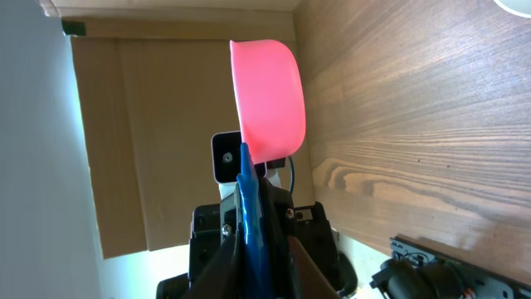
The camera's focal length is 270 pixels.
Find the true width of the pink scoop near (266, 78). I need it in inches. 1.3 inches, roughly.
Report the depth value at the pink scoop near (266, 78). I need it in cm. I'd estimate 13.4 centimeters.
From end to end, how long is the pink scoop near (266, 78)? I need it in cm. 6.2 centimeters.
